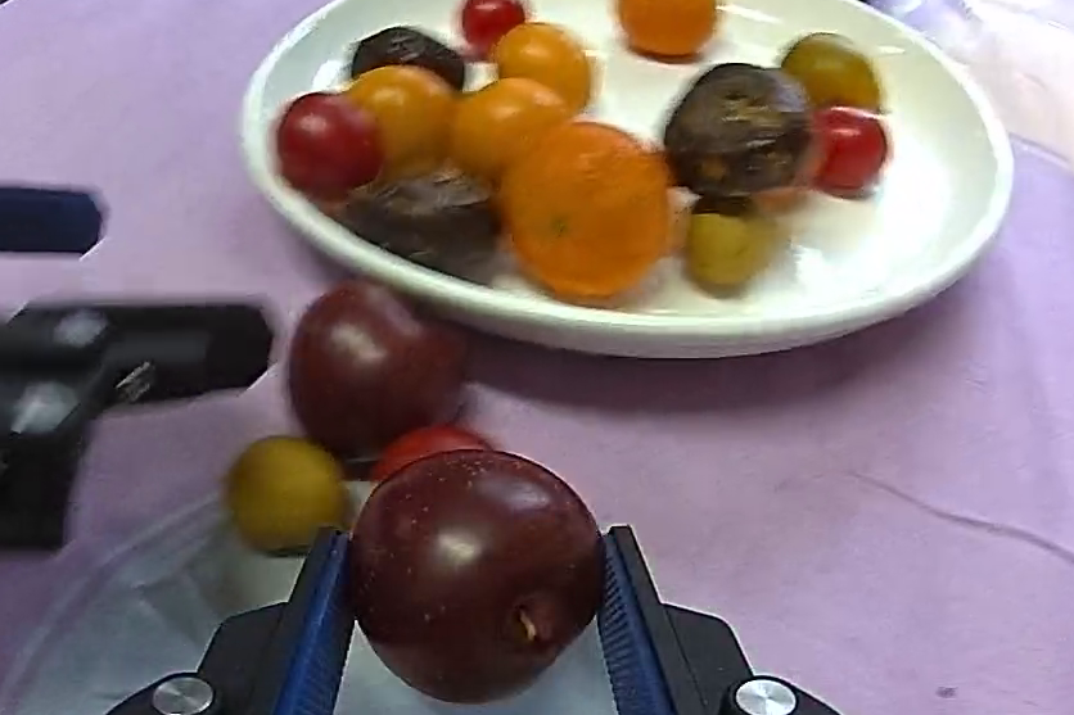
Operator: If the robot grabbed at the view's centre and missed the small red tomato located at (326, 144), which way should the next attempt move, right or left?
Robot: Left.
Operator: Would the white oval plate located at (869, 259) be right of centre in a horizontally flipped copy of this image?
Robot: No.
